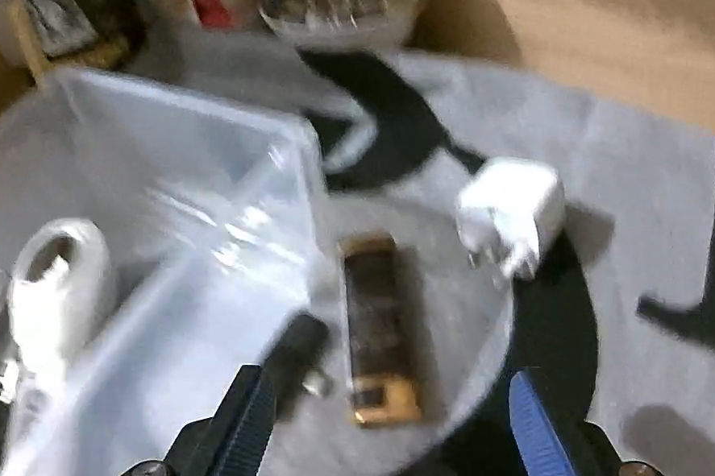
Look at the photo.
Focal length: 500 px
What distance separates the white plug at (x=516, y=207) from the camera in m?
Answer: 0.184 m
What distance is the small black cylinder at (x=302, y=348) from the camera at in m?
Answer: 0.184 m
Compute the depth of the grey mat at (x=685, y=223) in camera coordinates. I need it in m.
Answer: 0.214 m
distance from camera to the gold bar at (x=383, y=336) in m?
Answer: 0.178 m
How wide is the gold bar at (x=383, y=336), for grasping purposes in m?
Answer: 0.023 m
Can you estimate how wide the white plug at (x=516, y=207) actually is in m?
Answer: 0.042 m
